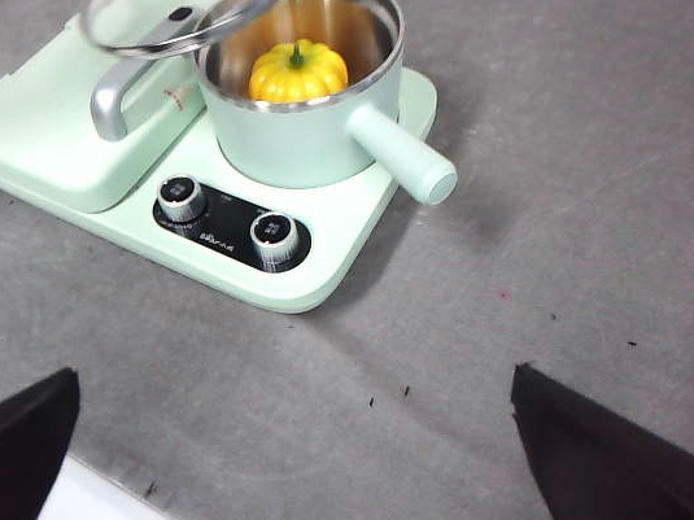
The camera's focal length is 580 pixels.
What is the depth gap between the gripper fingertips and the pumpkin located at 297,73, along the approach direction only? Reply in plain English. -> Looking down the gripper's axis, the fingertips are behind the pumpkin located at 297,73 by 375 mm.
